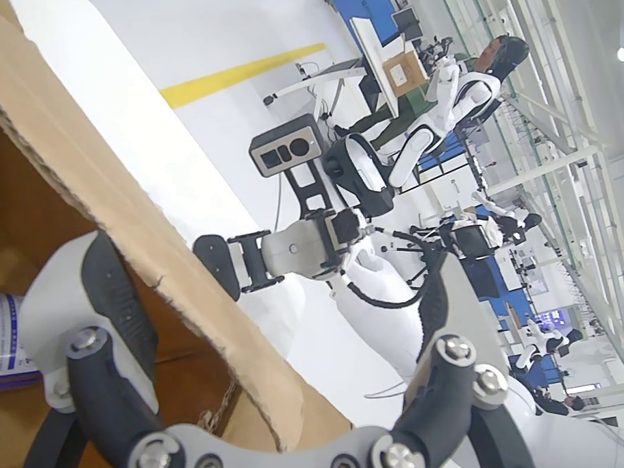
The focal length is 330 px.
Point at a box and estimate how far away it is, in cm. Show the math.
Location: (405, 72)
Edges: (396, 55), (413, 89)
Size in the image = √((413 - 396)² + (89 - 55)²) = 38 px
Physical size ≈ 25.3 cm
Distance = focal length · physical size / size in the image = 330 · 25.3 / 38 = 219.7 cm
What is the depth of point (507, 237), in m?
4.068
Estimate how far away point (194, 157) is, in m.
0.514
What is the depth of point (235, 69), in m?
2.148
